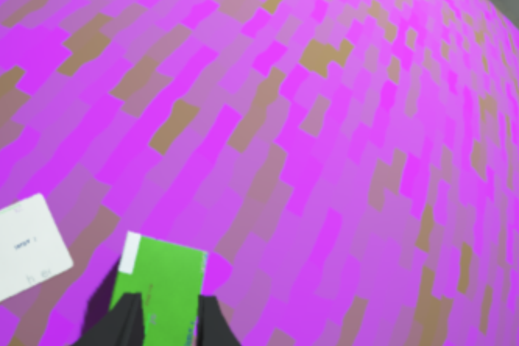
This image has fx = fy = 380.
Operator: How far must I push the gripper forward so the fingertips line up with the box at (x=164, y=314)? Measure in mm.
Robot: 67 millimetres in the pointing direction.
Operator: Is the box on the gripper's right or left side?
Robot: Left, as far as I can tell.
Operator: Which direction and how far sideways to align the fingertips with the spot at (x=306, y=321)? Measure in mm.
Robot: 78 millimetres right, more or less.
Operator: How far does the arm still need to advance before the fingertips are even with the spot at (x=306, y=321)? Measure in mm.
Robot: Still 123 millimetres.
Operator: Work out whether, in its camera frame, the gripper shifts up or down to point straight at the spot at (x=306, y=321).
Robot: It has to go down to point at the spot at (x=306, y=321).
